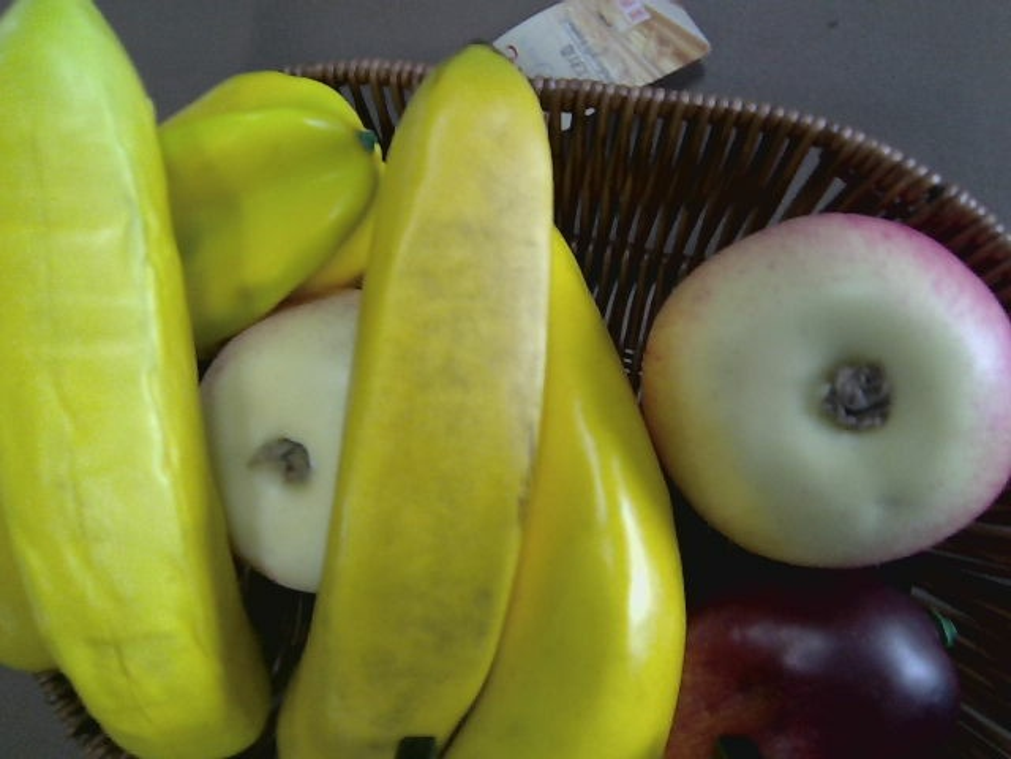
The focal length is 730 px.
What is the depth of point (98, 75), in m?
0.150
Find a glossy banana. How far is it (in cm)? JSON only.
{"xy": [602, 585], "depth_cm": 13.1}
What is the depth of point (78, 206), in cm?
14.2
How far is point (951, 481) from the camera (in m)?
0.142
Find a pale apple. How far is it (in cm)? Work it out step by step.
Location: (286, 460)
Edges: (251, 565), (284, 308)
Span in the image = √((284 − 251)² + (565 − 308)²) = 259 px
Actual span ≈ 6.2 cm
Depth = focal length × actual span / span in the image = 730 × 6.2 / 259 = 17.5 cm
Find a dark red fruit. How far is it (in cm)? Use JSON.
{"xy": [822, 680], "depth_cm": 15.9}
